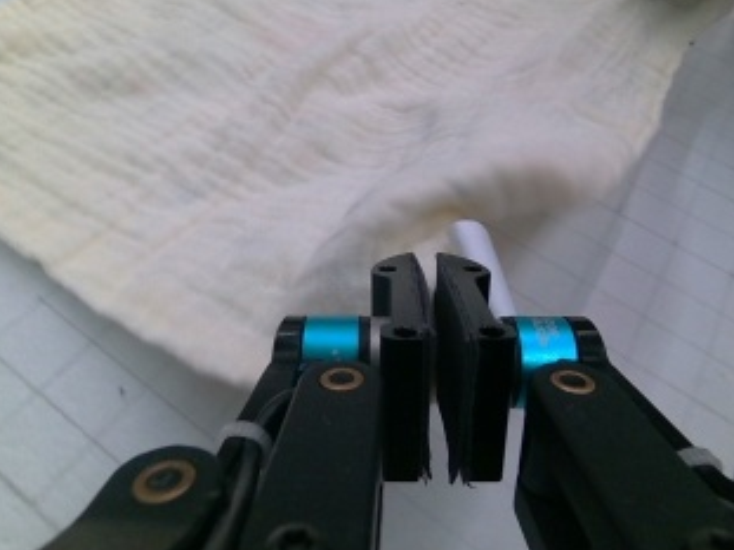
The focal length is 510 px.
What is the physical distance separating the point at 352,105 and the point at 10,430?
0.168 metres

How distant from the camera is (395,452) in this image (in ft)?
0.271

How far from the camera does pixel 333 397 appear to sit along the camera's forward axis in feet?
0.221

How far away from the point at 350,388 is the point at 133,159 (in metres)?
0.168

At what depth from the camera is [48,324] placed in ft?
0.532

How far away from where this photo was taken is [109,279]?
0.564ft

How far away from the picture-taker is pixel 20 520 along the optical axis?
0.135 m

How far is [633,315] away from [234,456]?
0.163 meters

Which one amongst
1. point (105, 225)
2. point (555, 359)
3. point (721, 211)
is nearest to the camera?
point (555, 359)

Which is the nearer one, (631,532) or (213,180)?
(631,532)

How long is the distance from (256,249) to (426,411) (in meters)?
0.111

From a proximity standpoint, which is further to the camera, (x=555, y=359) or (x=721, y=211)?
(x=721, y=211)

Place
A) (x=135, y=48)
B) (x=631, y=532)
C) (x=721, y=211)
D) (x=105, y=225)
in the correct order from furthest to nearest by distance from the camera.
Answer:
1. (x=135, y=48)
2. (x=721, y=211)
3. (x=105, y=225)
4. (x=631, y=532)

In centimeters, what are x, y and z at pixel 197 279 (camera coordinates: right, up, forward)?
(-5.7, -0.2, 17.4)

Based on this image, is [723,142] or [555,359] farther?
[723,142]

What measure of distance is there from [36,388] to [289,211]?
9.6 centimetres

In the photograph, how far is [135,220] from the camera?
0.605 ft

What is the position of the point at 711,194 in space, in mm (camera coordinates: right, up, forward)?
(147, 34, 215)

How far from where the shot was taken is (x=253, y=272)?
172 millimetres

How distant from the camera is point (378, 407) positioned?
0.216ft

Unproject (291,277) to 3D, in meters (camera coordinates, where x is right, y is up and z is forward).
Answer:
(-0.025, -0.001, 0.169)

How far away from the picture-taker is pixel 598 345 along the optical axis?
8.0cm

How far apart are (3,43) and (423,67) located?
0.613ft
